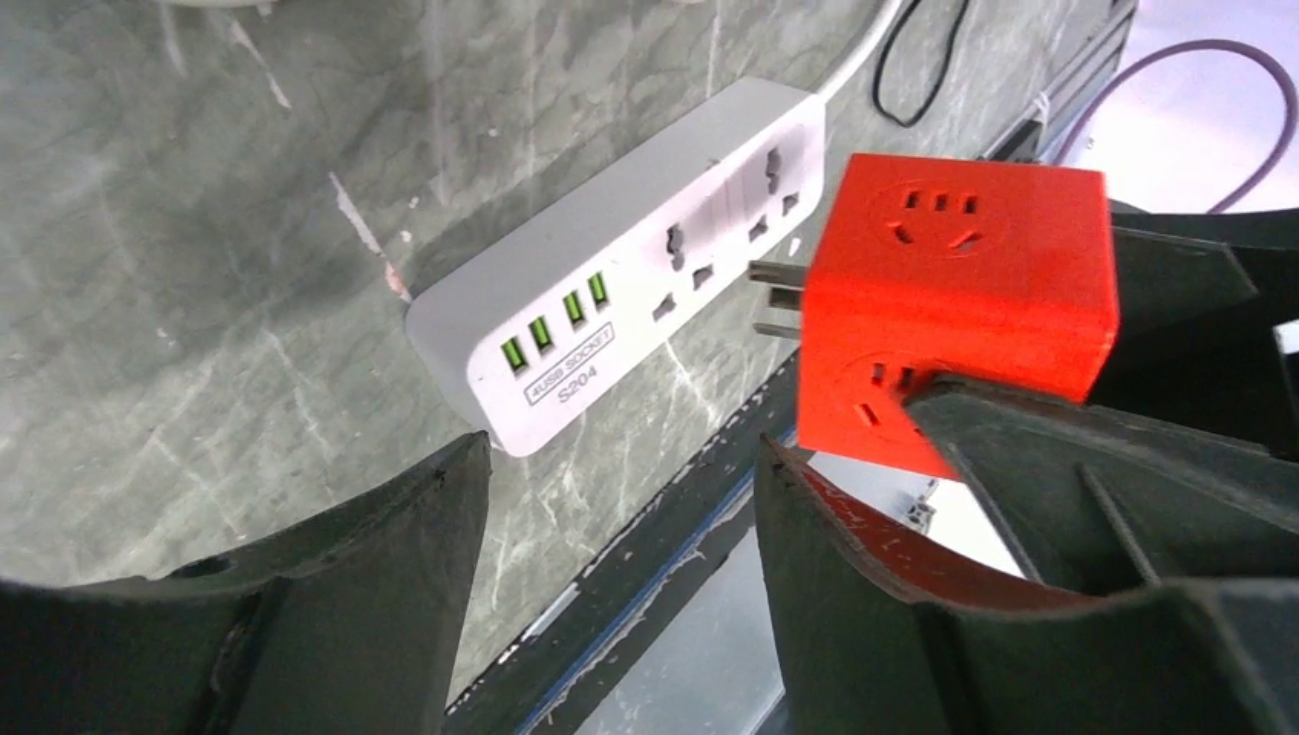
Q: Check whether the width of the white power strip is under 22 millimetres.
A: Nope.
